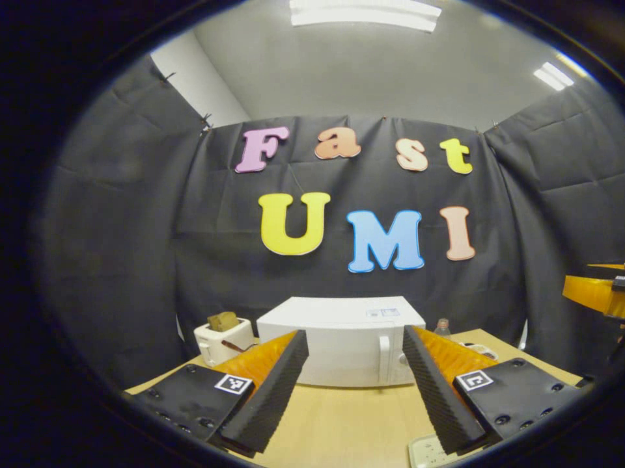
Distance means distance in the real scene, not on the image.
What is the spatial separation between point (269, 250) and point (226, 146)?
0.834 m

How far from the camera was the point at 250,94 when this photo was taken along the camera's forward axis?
211.3 cm

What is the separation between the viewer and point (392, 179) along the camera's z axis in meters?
0.986

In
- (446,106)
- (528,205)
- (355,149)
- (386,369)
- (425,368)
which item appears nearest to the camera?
(425,368)

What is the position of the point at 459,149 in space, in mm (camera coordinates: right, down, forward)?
(866, -610, 935)

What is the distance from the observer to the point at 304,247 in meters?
0.975

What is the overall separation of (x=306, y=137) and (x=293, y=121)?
7.91 inches

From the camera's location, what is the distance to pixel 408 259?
2.943ft

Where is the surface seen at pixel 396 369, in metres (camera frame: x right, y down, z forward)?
(0.198, 0.409, 0.404)

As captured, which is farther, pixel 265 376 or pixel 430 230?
pixel 430 230

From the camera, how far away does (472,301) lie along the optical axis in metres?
0.755

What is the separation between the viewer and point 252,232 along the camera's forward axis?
3.326 feet

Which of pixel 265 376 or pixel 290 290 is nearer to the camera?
pixel 265 376

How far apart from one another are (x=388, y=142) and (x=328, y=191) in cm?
49.3

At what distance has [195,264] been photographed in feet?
3.182

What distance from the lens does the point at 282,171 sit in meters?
1.092

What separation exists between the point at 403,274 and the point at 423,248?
174 millimetres

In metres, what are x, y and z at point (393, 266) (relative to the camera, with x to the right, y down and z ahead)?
(0.376, 0.173, 0.909)

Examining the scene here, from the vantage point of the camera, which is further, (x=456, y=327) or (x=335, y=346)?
(x=456, y=327)

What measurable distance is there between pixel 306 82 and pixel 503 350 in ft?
10.083

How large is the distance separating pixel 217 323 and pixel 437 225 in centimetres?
108.1

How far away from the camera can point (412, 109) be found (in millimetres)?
1924

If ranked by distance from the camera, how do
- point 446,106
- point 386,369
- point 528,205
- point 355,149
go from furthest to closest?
point 446,106, point 355,149, point 528,205, point 386,369
